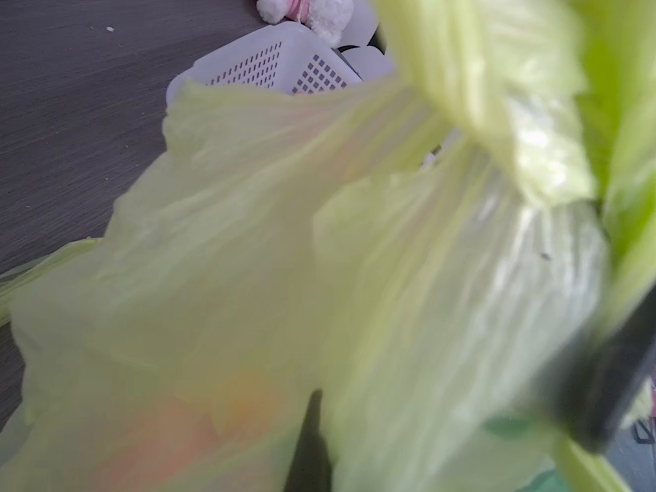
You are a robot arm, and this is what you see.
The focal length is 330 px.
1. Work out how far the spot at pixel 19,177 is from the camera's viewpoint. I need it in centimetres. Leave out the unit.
29.6
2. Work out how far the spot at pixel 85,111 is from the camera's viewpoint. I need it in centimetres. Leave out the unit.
34.9
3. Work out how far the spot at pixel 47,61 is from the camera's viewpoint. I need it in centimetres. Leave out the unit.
34.8
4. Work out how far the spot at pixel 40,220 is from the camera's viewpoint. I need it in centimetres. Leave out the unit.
29.3
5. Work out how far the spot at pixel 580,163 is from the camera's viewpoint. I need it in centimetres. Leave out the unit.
5.1
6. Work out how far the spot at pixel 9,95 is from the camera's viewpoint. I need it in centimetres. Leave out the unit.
31.6
